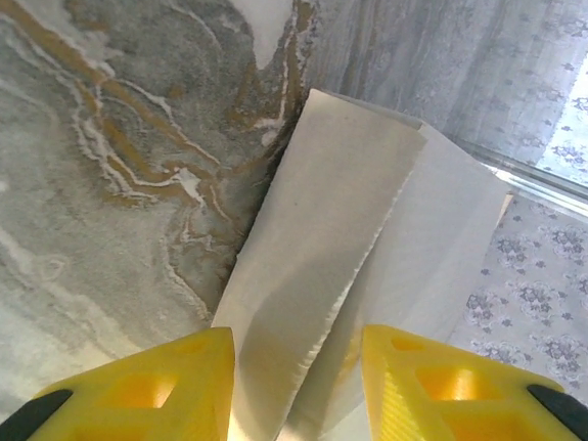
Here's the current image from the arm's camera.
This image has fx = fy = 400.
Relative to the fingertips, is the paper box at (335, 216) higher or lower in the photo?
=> higher
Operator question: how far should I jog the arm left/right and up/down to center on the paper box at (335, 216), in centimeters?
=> right by 0.8, up by 3.1
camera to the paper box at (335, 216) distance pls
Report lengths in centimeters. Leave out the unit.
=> 8.5
